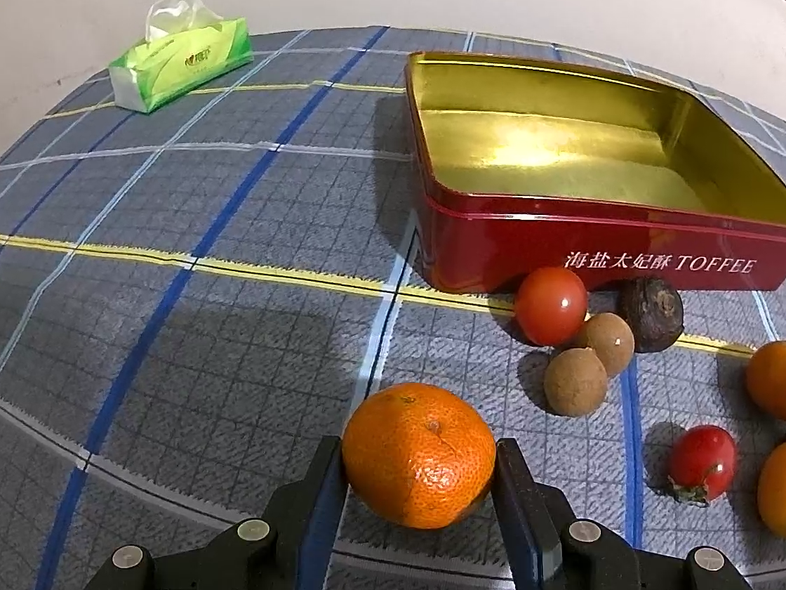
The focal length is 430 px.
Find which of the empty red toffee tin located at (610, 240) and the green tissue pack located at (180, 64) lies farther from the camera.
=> The green tissue pack
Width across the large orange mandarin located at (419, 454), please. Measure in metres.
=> 0.039 m
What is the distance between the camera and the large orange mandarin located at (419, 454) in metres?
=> 0.098 m
